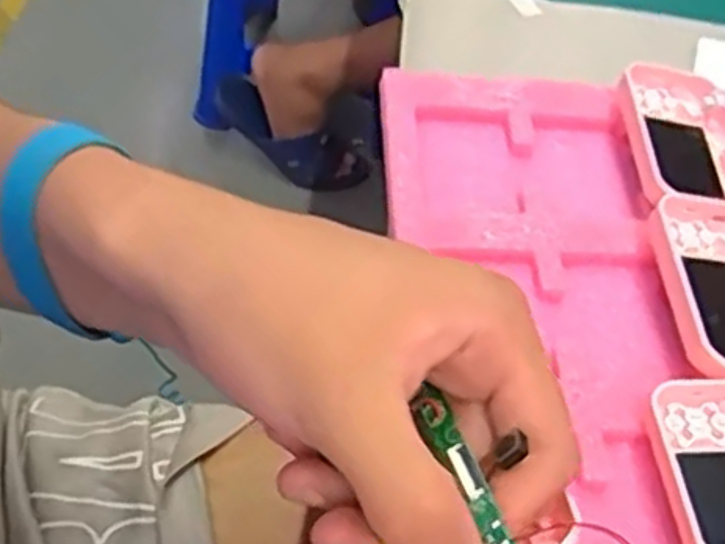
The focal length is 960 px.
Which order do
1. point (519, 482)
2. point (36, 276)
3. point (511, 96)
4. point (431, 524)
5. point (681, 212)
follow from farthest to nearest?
point (511, 96) → point (681, 212) → point (36, 276) → point (519, 482) → point (431, 524)

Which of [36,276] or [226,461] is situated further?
[226,461]

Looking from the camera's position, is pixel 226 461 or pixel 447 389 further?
pixel 226 461

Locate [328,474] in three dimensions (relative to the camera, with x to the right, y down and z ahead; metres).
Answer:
(-0.010, 0.057, 0.266)

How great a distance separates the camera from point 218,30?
1.451 meters

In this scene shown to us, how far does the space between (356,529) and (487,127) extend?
0.784 feet

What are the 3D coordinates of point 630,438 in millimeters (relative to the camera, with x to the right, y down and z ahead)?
(95, 58, 332)

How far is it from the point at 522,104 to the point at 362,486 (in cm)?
26.0

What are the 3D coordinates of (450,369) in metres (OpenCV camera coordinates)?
(0.024, 0.027, 0.263)

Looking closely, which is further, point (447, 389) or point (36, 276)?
point (36, 276)

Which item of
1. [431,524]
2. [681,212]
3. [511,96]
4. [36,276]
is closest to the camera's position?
[431,524]

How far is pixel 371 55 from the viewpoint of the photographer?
1.314 m

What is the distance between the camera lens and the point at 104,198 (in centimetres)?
28.5

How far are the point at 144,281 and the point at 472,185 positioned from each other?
19.5 cm

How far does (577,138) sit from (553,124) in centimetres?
1.3

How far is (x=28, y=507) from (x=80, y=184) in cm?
21.1

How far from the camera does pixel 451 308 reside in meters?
0.256

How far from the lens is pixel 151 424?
1.592 feet

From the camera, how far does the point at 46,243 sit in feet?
0.965

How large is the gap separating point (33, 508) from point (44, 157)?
20.4 centimetres

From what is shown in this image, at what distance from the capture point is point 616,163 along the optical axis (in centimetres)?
43.6

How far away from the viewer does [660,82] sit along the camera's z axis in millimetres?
448

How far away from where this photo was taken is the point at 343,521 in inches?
9.90
